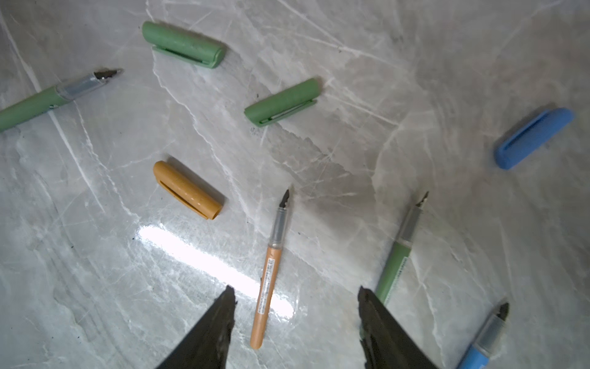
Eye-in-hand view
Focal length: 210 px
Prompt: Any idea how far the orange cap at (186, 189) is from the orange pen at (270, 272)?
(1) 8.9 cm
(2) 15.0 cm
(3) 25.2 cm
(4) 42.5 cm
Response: 1

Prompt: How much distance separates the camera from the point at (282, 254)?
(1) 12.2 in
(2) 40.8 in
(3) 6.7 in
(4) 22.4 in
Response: 3

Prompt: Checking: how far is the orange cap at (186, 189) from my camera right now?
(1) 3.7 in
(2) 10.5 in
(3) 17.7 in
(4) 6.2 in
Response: 4

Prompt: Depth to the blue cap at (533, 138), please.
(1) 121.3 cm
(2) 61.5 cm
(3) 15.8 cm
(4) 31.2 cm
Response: 3

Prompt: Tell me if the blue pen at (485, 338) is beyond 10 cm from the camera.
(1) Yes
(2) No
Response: 1

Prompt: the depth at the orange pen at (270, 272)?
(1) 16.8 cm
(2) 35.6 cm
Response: 1

